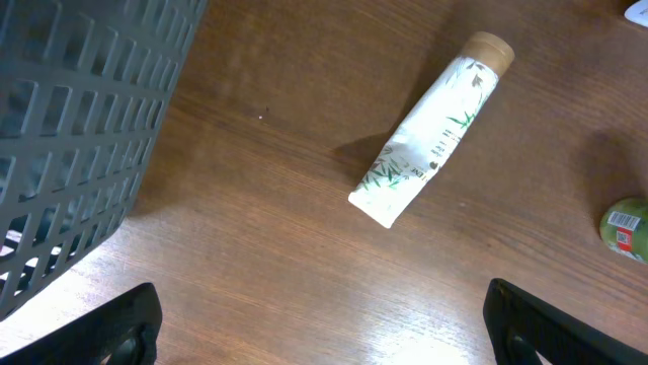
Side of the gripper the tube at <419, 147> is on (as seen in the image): right
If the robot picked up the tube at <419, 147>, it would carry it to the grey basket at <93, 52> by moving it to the left in the frame.
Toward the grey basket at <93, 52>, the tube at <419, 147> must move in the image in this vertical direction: up.
